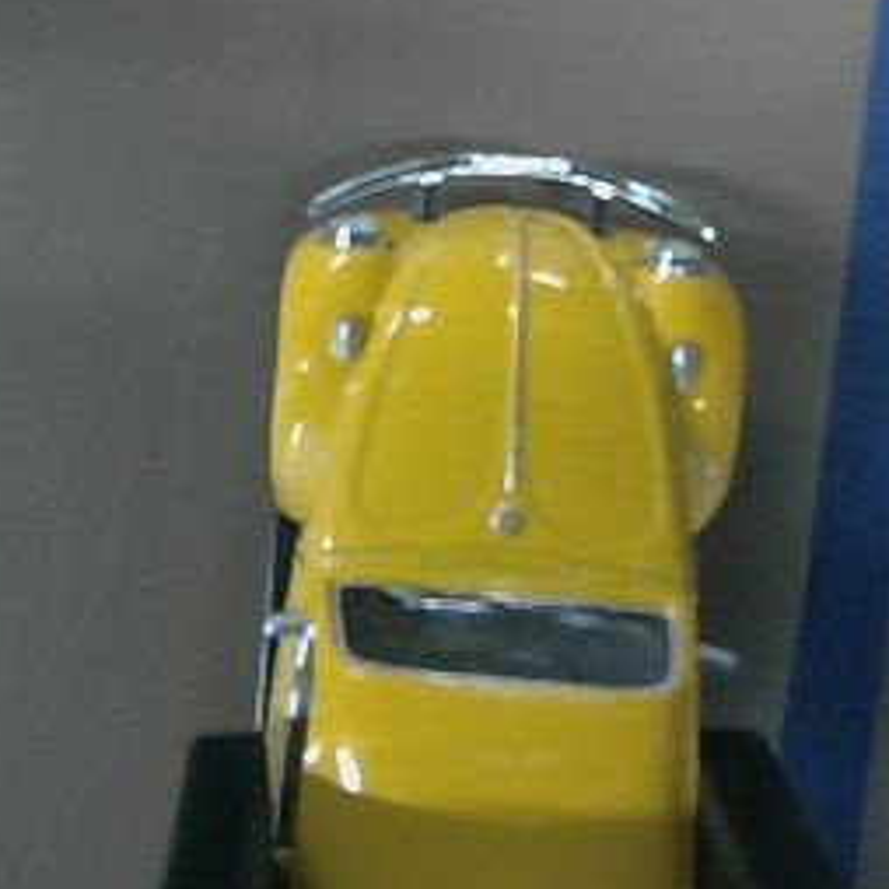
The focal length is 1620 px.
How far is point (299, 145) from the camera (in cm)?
19.8
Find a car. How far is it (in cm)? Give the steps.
Position in the image: (502, 446)
Opposite edges: (266, 617), (696, 635)
Apparent span = √((696 − 266)² + (635 − 617)²) = 430 px
True span ≈ 3.9 cm
Distance = focal length × true span / apparent span = 1620 × 3.9 / 430 = 14.7 cm
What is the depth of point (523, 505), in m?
0.15
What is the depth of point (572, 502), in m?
0.15
